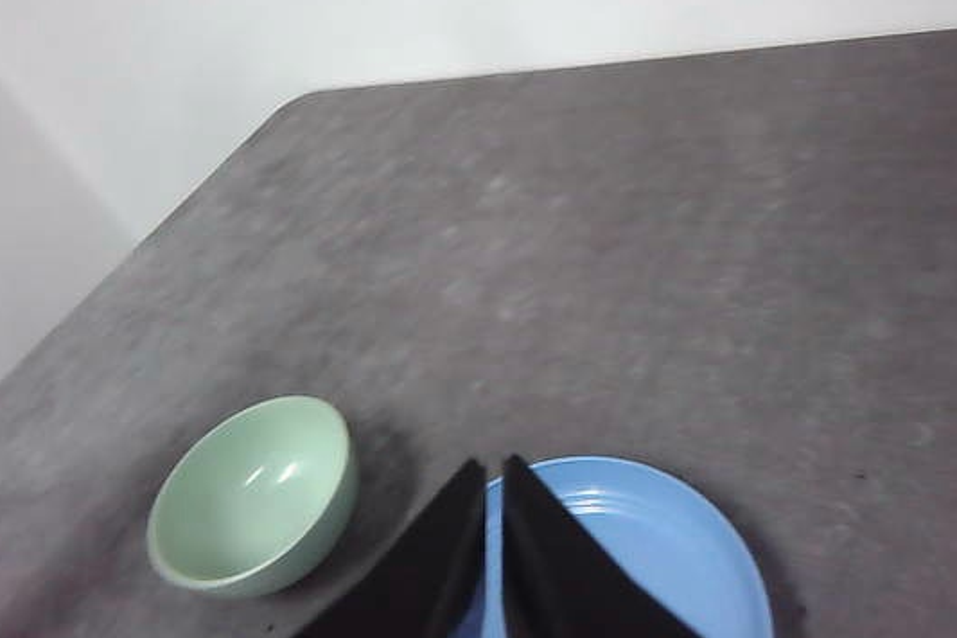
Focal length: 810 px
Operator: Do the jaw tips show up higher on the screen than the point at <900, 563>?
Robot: Yes.
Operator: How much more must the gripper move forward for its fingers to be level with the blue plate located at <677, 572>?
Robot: 23.6 cm.
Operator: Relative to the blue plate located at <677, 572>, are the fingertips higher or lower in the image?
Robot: Higher.
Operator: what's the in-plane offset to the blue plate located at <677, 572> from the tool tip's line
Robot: Right 9.7 cm, down 21.7 cm.
